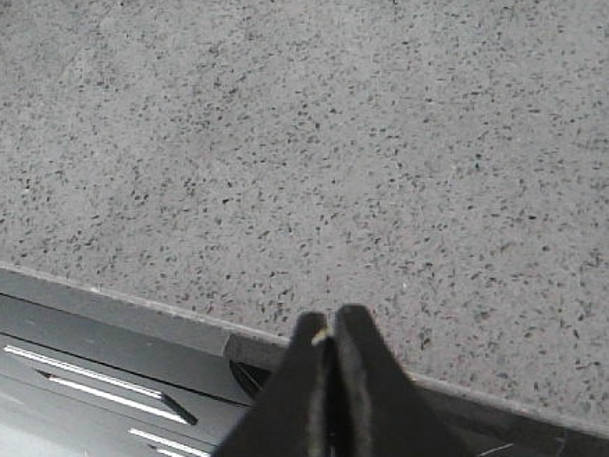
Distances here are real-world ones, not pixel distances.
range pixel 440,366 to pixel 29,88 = 27.6 cm.
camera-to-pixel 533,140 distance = 28.5 cm.
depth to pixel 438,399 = 24.6 cm.
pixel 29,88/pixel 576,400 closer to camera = Pixel 576,400.
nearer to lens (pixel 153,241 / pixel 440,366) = Pixel 440,366.
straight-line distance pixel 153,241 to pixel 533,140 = 17.0 cm.
